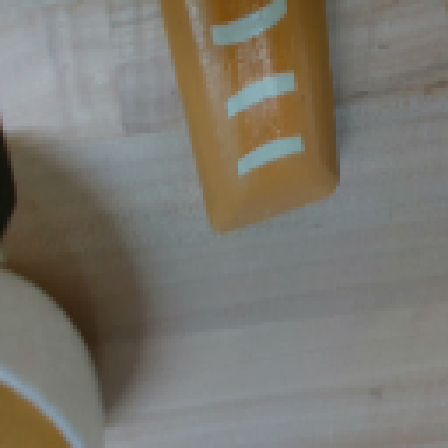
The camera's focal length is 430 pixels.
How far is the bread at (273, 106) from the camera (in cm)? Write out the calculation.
Physical size ≈ 4.4 cm
Edge pixels: (188, 116), (331, 100)
Size in pixels = √((331 − 188)² + (116 − 100)²) = 144 px
Distance = focal length × physical size ÷ size in pixels = 430 × 4.4 ÷ 144 = 13.1 cm
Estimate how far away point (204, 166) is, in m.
0.139
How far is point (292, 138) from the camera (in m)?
0.129
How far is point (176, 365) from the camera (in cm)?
19.5
